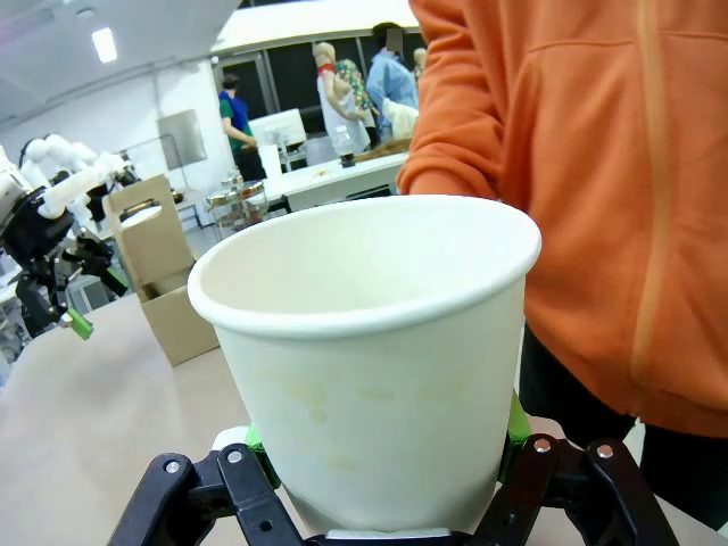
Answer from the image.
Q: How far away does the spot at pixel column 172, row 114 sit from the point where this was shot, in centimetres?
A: About 536.1 cm
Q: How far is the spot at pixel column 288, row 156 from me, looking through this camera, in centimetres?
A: About 495.8 cm
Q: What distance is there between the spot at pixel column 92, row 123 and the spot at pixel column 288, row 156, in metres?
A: About 3.087 m
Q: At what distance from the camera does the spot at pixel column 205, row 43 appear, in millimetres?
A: About 4740 mm
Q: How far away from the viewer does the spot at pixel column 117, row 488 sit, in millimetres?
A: About 291 mm
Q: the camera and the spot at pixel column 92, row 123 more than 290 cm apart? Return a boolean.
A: True
